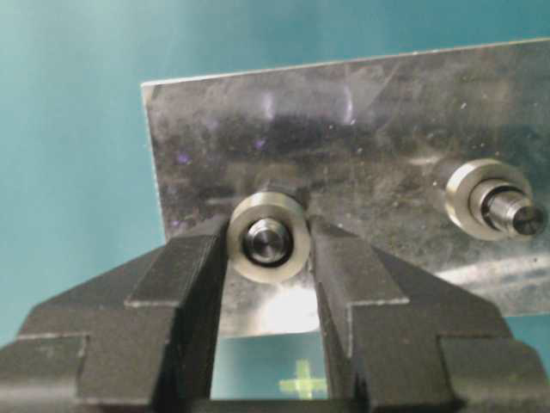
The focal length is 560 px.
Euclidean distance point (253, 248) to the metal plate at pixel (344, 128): 0.068 metres.
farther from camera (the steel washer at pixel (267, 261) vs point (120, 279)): The steel washer at pixel (267, 261).
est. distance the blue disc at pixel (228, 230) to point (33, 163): Can't see any blue disc.
